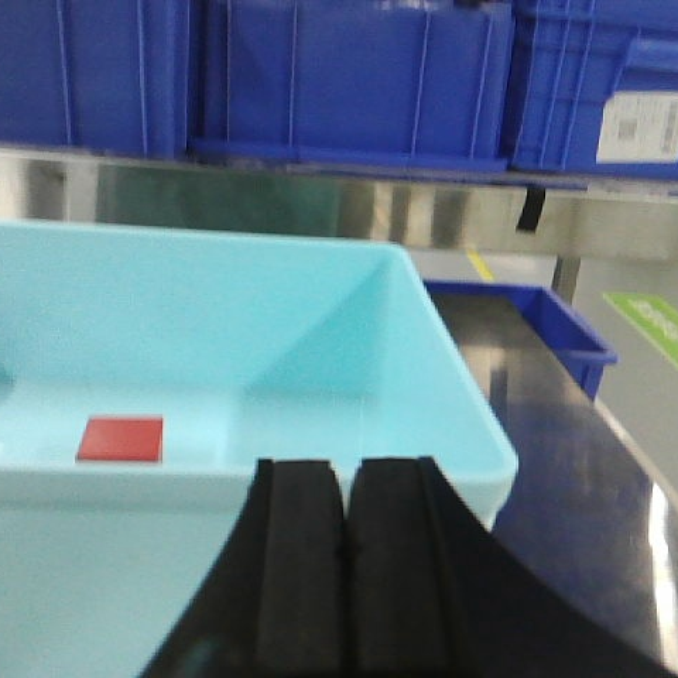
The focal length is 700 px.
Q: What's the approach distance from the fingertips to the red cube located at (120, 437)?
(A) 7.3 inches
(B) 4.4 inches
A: A
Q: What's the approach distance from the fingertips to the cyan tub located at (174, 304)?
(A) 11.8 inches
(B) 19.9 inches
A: A
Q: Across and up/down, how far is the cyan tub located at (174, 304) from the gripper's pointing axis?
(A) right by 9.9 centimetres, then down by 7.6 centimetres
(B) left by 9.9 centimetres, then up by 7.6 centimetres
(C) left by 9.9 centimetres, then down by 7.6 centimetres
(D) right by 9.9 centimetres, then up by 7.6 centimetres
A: C
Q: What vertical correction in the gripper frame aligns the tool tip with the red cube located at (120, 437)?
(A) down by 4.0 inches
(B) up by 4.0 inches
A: A
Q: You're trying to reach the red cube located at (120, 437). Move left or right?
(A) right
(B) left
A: B
